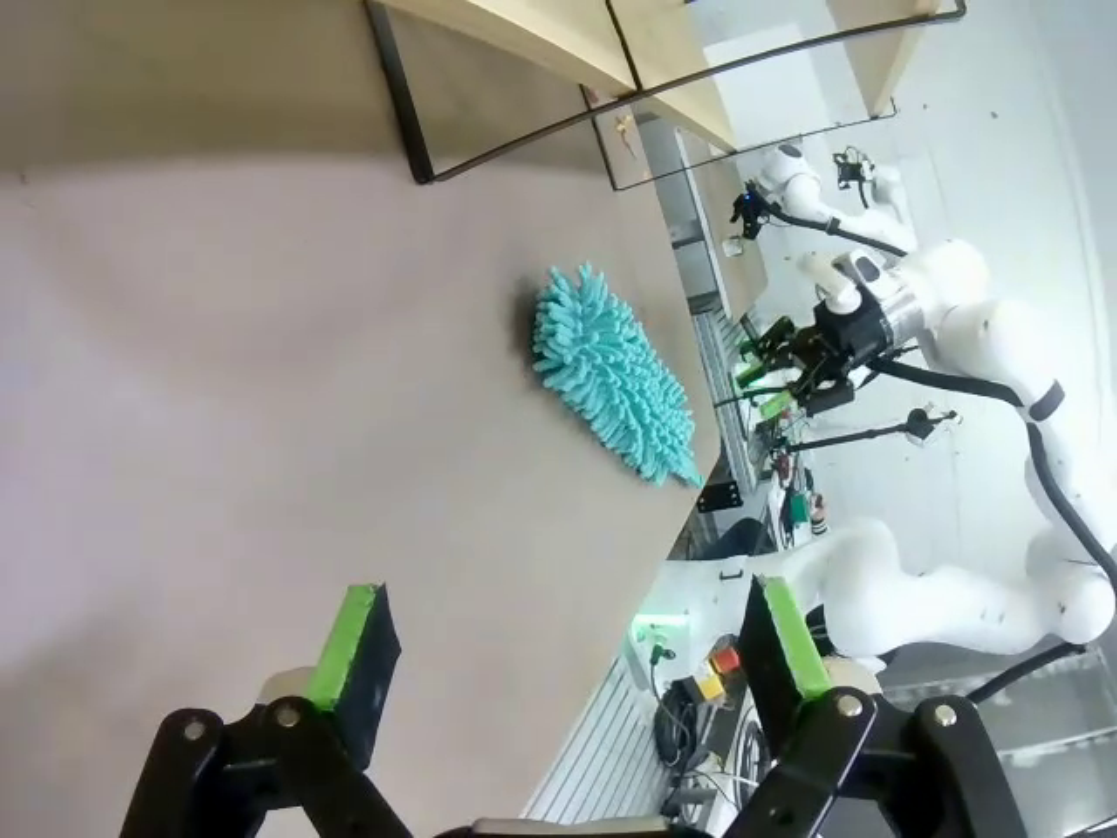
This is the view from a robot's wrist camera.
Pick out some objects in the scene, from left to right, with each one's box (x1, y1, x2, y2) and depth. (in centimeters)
teal microfiber duster: [534, 264, 702, 485], 50.8 cm
coiled black cable: [649, 663, 698, 775], 98.4 cm

